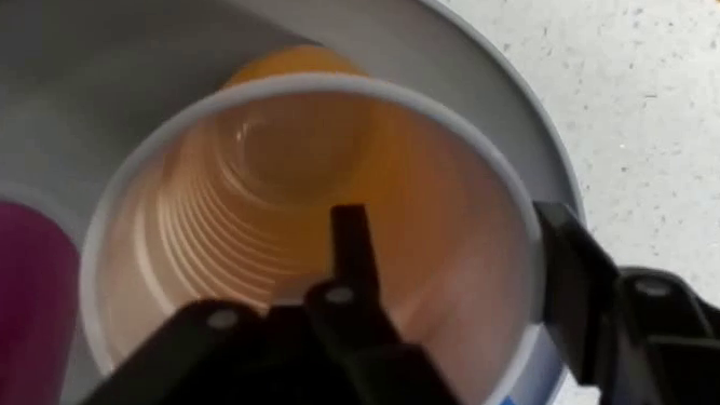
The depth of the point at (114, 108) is 25.5 centimeters.
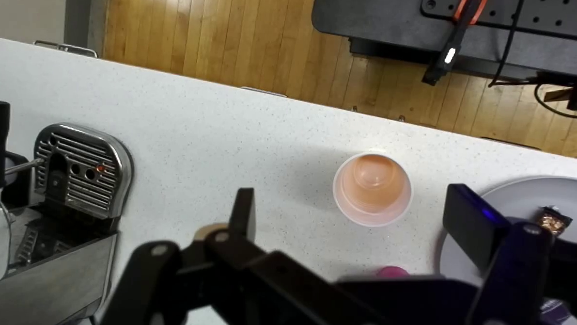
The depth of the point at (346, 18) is 51.2 centimeters.
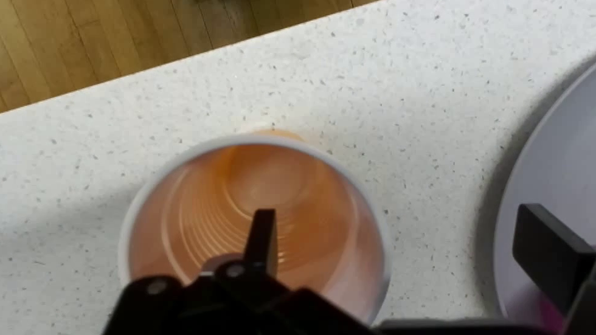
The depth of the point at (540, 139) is 25.3 centimeters.
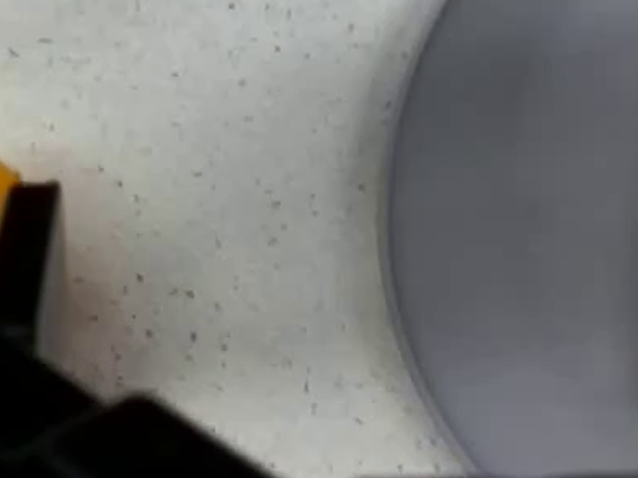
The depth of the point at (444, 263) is 32.7 centimeters.
